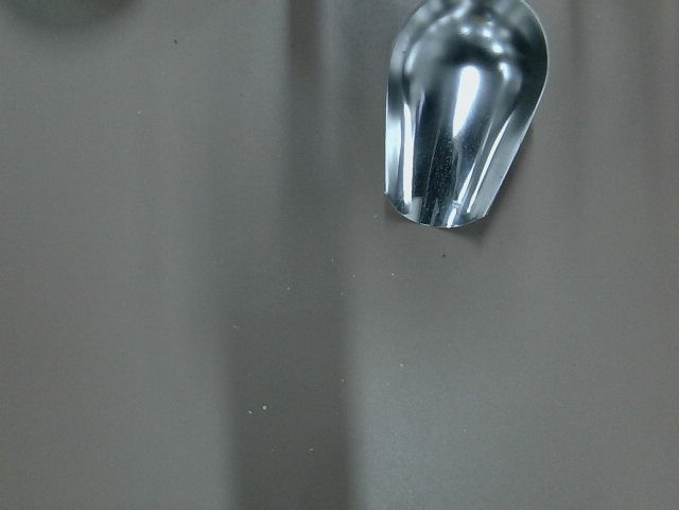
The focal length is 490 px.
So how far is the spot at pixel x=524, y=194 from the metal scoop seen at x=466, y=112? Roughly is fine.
7 centimeters.
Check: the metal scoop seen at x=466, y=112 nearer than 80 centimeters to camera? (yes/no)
Yes.
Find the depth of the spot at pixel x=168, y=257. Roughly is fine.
36 centimeters.
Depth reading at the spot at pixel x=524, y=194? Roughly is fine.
34 centimeters.
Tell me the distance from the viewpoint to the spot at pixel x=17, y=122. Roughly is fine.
37 centimeters.
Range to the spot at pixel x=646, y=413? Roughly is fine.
33 centimeters.
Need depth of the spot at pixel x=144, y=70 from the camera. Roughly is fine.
37 centimeters.
